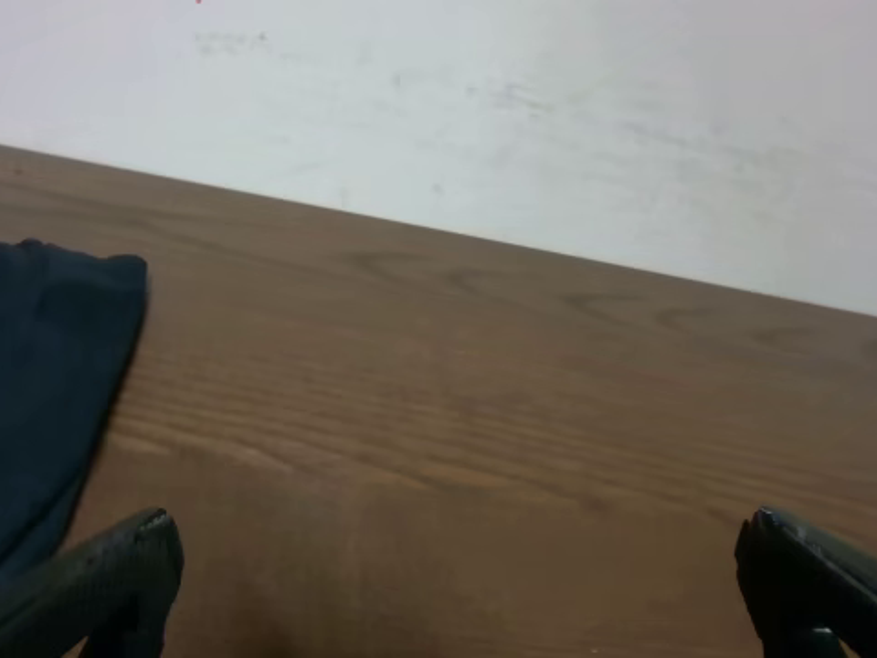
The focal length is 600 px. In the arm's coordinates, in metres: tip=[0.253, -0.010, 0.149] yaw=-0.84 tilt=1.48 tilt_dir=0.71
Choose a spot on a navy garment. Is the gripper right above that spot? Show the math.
Navy garment: pixel (6, 320)
Spot straight below the gripper: below the picture
Gap right in the picture ≈ -0.233 m
Gap up in the picture ≈ 0.225 m
Picture right, in the arm's axes = (cos(yaw), sin(yaw)) = (cos(-0.84), sin(-0.84)) = (0.667, -0.745)
Picture up, in the arm's axes = (-sin(yaw), cos(yaw)) = (0.745, 0.667)
Move = gap right × picture right + gap up × picture up = -0.233 × (0.667, -0.745) + 0.225 × (0.745, 0.667) = (0.012, 0.324) m
Target = tip + move = (0.253, -0.010) + (0.012, 0.324) = (0.265, 0.314) m
Distance to move = √(0.012² + 0.324²) = 0.324 m
Lined up (within 0.02 m)? 0.324 ≥ 0.02, so no
